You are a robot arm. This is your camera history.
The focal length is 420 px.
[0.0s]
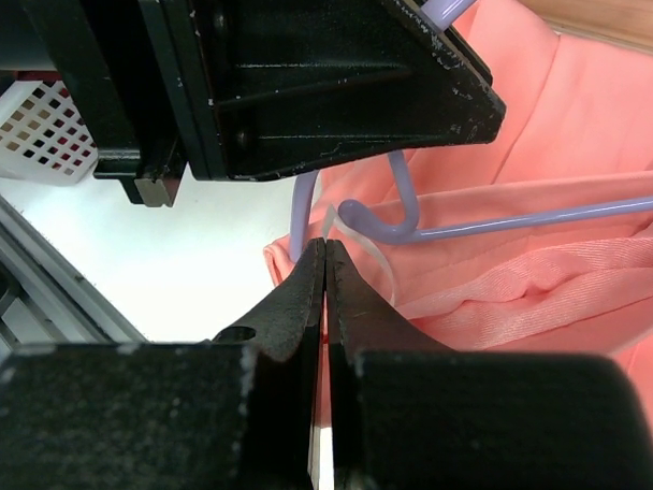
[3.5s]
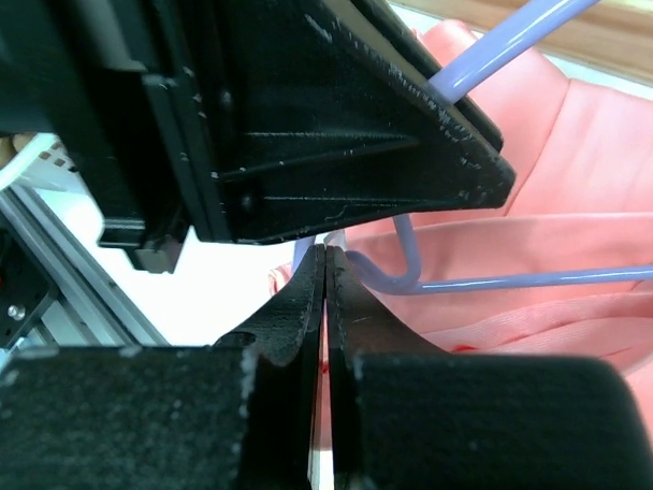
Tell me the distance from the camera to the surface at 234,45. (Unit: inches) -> ~3.0 inches
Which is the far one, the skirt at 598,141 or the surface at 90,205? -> the surface at 90,205
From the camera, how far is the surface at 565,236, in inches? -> ~9.8 inches
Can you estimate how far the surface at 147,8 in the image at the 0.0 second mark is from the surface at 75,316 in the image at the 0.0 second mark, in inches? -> ~12.7 inches
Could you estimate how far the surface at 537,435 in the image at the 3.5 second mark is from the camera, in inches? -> ~1.4 inches
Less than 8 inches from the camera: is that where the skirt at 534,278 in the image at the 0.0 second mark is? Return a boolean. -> false
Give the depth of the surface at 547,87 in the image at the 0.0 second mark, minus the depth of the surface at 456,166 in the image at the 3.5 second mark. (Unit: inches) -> 6.9 inches
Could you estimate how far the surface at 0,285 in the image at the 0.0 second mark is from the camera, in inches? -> ~14.1 inches
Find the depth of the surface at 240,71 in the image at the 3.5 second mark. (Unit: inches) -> ~3.2 inches
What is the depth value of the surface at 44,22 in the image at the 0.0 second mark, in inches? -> ~3.0 inches
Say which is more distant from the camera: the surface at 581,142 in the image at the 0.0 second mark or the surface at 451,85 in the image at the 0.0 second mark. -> the surface at 581,142 in the image at the 0.0 second mark
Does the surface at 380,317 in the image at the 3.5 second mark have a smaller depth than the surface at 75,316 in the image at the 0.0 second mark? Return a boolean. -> true
